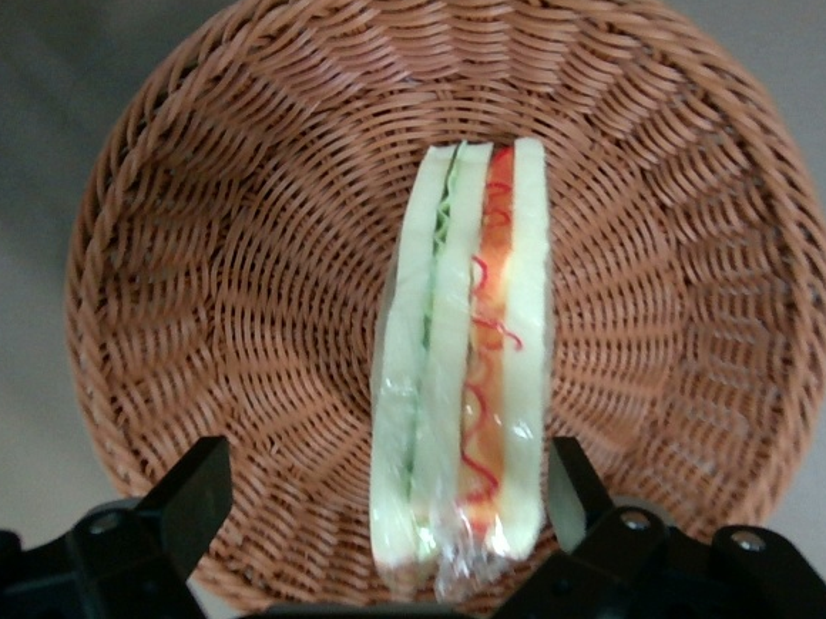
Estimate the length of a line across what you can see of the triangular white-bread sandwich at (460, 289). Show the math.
Actual span ≈ 13.9 cm
Endpoints: (460, 144), (460, 542)
Apparent span = 542 − 144 = 398 px
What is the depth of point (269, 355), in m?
0.255
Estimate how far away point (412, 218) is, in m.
0.197
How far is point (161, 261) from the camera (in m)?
0.227
